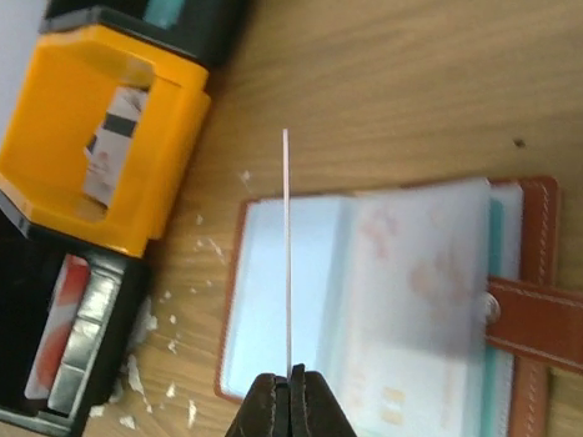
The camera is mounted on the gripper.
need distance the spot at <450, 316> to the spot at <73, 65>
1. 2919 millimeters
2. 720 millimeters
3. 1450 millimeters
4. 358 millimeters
4. 358 millimeters
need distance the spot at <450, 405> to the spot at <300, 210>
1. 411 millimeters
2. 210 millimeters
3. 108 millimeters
3. 108 millimeters
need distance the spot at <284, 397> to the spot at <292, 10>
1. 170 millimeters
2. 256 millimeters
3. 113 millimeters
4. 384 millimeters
2. 256 millimeters
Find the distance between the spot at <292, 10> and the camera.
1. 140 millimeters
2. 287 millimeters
2. 287 millimeters
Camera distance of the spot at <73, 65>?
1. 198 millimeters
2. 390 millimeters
2. 390 millimeters
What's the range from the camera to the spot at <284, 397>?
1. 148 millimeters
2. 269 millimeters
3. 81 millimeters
3. 81 millimeters
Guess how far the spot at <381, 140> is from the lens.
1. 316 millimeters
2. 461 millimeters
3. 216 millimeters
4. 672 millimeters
3. 216 millimeters
